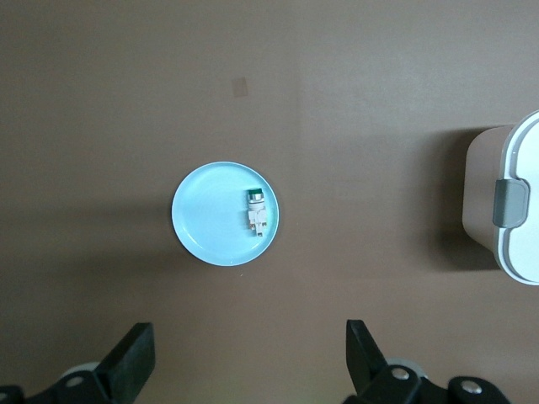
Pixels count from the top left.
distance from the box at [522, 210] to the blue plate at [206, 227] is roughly 47.3 centimetres
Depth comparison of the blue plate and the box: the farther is the blue plate.
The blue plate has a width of 18.9 centimetres.
